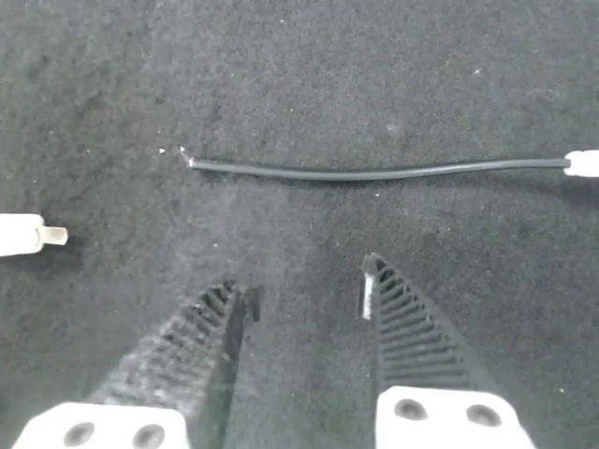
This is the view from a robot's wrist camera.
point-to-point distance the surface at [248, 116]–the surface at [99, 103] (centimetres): 5.8
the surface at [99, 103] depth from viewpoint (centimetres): 16.6
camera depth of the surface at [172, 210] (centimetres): 16.4
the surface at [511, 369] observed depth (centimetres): 15.3
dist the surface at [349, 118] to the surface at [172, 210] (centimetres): 7.6
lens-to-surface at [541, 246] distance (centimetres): 15.3
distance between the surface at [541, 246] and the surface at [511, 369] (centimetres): 4.5
